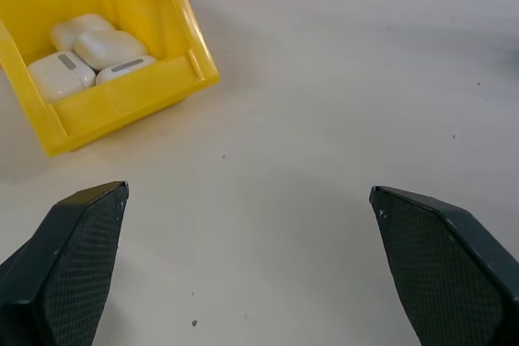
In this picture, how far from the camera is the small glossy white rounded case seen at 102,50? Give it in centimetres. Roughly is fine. 28 cm
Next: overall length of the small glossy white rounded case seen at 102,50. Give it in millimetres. 55 mm
